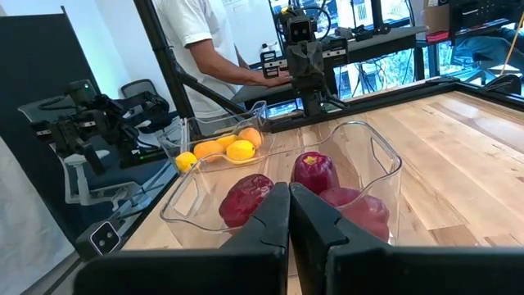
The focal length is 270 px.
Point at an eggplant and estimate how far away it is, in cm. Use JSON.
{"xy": [313, 173], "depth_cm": 33.8}
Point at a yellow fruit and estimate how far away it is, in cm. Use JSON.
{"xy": [241, 150], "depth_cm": 61.2}
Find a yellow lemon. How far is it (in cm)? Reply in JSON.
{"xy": [224, 140], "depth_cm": 67.2}
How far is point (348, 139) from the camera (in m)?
0.580
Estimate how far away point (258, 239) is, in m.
0.062
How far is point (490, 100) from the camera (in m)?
0.571
